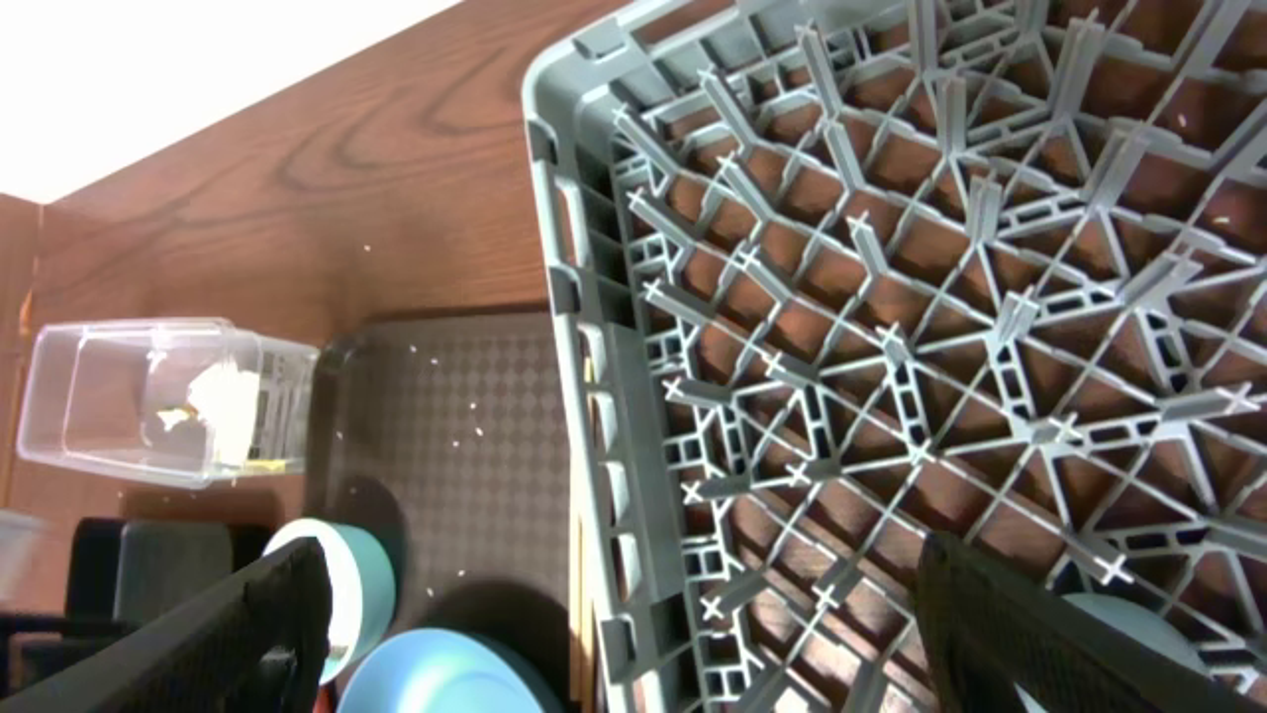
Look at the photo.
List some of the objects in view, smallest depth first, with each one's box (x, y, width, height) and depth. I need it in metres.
gray plastic dish rack: [523, 0, 744, 711]; 0.379 m
dark gray mat: [305, 315, 263, 376]; 0.501 m
clear plastic container: [18, 319, 301, 170]; 0.596 m

